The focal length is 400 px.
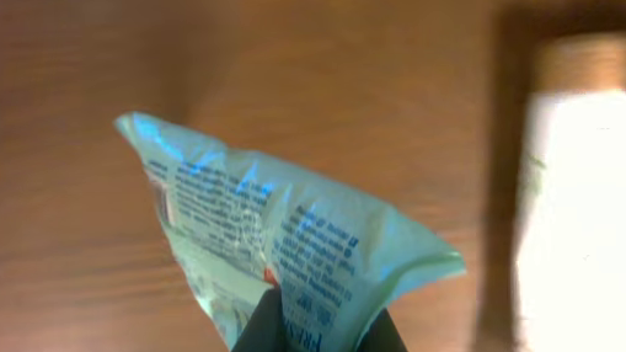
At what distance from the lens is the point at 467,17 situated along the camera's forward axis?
231mm

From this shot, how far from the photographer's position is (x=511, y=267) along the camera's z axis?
241mm

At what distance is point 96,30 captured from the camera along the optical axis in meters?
0.268

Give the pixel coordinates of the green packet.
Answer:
[283, 235]

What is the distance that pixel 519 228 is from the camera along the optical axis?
23.8cm

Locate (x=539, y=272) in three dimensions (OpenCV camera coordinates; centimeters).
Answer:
(12.9, 5.5, 22.6)

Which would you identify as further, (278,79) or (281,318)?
(278,79)

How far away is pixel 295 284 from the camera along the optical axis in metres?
0.081

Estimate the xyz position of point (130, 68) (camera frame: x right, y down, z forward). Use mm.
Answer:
(-122, -72, 266)

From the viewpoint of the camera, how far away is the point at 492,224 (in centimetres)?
24.0

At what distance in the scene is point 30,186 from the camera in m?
0.286

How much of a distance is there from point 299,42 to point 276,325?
0.681 feet

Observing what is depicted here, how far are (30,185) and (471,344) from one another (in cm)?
32.0

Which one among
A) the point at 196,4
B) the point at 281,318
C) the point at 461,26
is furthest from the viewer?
the point at 196,4

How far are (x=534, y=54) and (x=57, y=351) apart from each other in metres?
0.380

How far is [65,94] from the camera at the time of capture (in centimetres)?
27.5

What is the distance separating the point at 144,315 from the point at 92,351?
5.1 centimetres
